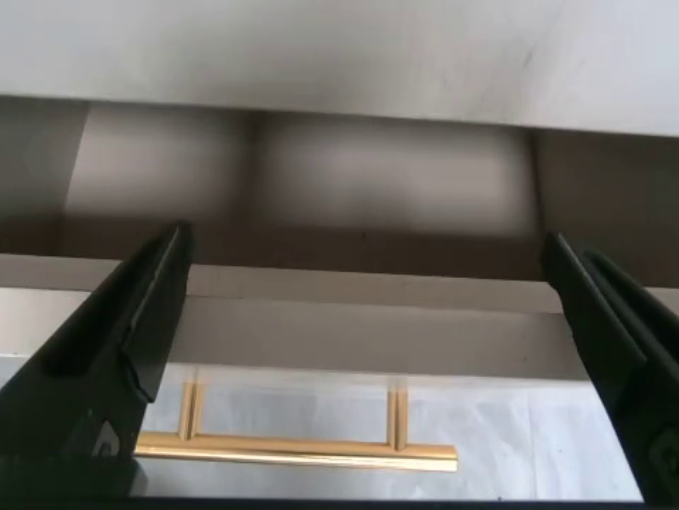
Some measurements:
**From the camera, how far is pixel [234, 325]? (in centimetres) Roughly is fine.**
That's 13 centimetres.

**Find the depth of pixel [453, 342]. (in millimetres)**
Close to 130 millimetres.

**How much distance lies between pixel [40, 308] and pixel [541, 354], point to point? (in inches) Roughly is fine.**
I get 6 inches.

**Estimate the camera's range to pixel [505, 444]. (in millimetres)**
Looks like 588 millimetres.

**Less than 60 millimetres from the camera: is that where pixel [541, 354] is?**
No.

